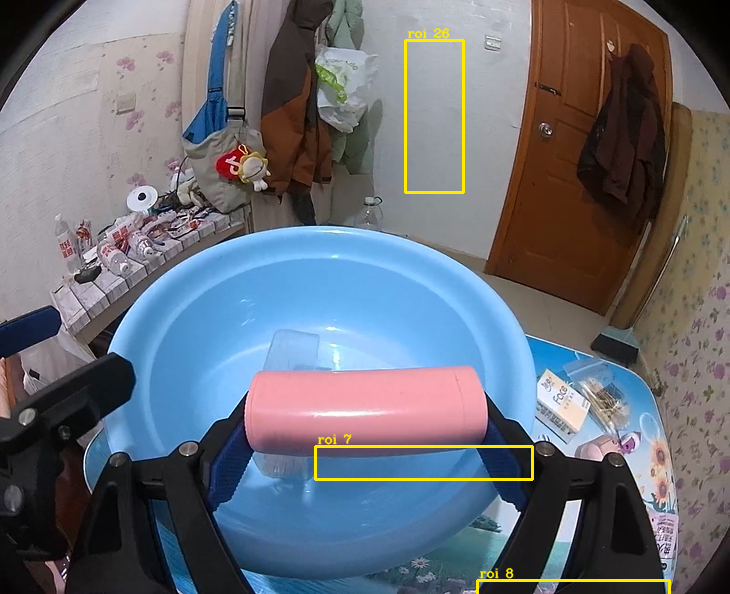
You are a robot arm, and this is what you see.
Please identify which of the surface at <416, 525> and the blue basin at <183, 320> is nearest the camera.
surface at <416, 525>
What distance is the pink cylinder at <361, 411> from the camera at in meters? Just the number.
0.093
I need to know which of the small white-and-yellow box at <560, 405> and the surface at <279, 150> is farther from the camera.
surface at <279, 150>
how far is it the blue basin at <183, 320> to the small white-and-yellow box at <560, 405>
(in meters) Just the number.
0.323
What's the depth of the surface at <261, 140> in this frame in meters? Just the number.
0.792
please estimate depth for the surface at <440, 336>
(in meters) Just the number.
0.207
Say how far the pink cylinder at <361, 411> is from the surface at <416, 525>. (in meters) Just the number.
0.046
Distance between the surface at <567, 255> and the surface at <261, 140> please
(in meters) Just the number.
1.585
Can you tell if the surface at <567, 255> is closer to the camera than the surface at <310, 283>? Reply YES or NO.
NO
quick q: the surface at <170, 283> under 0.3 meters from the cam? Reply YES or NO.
YES
